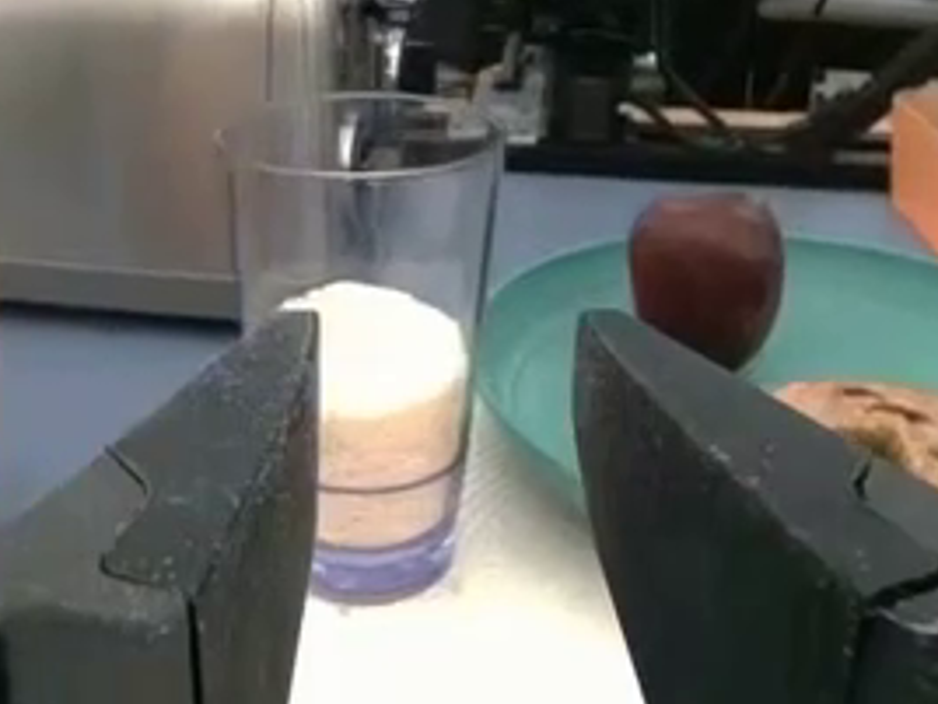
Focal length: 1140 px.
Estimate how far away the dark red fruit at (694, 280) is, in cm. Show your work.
Real size: about 6.0 cm
Edges: (631, 280), (782, 280)
Size in pixels = 782 - 631 = 151 px
Distance = focal length * real size / size in pixels = 1140 * 6.0 / 151 = 45.3 cm
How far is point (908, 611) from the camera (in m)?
0.06
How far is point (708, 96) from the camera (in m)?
1.06
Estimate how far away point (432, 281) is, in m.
0.33
